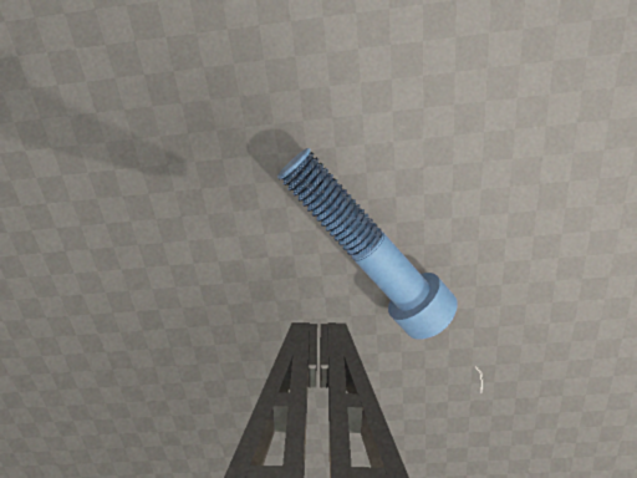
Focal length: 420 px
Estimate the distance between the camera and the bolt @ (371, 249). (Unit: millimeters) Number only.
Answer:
151
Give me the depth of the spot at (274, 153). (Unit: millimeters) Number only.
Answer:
158
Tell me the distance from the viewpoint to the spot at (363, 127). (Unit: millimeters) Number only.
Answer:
153
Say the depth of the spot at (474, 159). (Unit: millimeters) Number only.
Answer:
156
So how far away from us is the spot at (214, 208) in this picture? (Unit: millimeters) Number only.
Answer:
168
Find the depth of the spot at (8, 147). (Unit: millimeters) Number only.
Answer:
161
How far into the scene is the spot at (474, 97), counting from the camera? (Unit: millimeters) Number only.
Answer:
147
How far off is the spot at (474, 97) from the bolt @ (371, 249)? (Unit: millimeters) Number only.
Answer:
65
